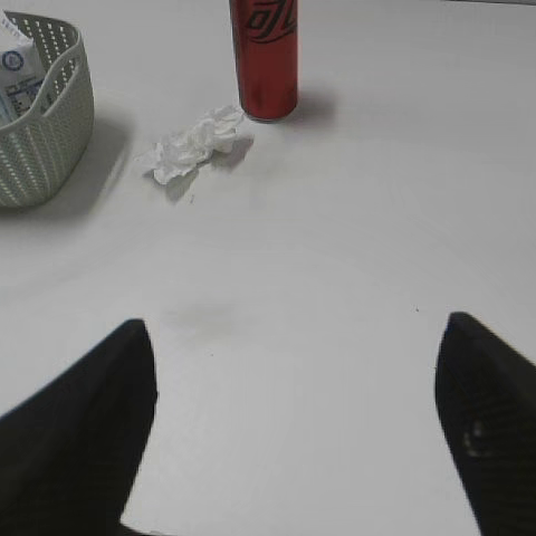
Operator: For alignment with the can, what lateral step should the arm take in cm?
Robot: left 2.1 cm
Operator: For alignment with the basket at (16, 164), what lateral step should the arm take in cm?
Robot: left 19.5 cm
Operator: Depth to the basket, please. Report lengths in cm.
Robot: 39.0 cm
Operator: Still short of the can after the jaws advance 25 cm straight ahead?
Robot: yes
